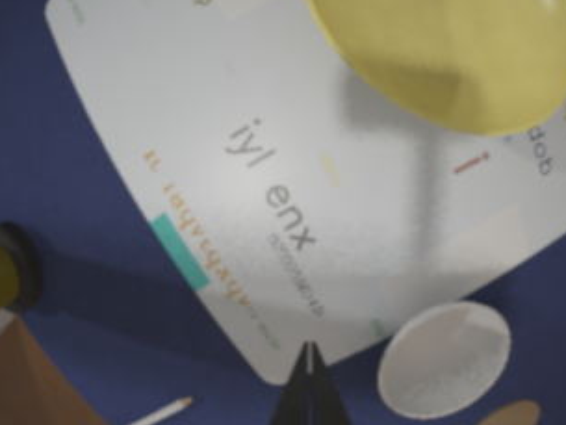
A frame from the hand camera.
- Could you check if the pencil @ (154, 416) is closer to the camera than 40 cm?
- yes
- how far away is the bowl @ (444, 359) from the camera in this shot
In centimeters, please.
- 22.2 cm
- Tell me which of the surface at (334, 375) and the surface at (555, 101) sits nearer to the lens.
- the surface at (555, 101)
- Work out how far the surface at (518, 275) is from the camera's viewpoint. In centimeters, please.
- 20.9 cm
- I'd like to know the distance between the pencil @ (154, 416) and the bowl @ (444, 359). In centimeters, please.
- 27.9 cm
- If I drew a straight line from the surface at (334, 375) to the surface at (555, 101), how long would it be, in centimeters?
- 26.3 cm
